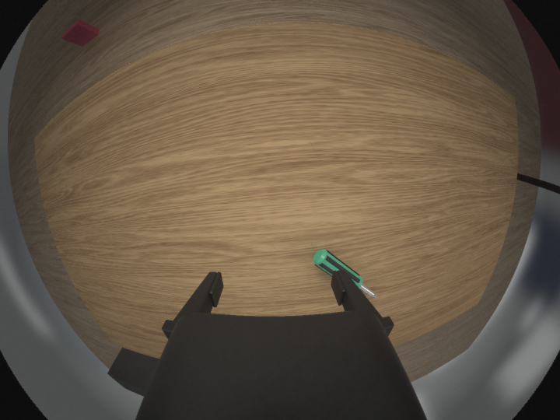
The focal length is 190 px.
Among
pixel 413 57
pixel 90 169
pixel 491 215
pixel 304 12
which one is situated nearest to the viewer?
pixel 413 57

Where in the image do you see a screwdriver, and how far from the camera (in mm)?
(336, 264), 203 mm

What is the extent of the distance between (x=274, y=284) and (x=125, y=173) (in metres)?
0.233

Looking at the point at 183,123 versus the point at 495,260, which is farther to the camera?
the point at 495,260

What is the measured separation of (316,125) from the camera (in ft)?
0.582

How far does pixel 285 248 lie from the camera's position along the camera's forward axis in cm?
21.6

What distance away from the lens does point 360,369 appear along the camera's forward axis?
0.097 feet

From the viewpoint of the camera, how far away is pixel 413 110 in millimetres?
171

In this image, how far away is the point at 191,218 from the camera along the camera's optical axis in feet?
0.664

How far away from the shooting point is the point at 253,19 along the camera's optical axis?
74.5 cm

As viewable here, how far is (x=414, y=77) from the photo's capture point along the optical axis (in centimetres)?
15.7

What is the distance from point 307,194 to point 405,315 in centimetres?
30.1

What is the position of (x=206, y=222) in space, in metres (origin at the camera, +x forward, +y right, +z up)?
(0.205, -0.081, -0.014)

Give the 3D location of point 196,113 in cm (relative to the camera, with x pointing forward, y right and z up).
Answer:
(16.9, -8.5, 9.9)

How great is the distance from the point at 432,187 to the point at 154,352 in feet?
2.016

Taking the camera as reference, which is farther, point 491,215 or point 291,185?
point 491,215

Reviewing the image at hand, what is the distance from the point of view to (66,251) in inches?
8.51

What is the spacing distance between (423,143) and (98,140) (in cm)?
41.6
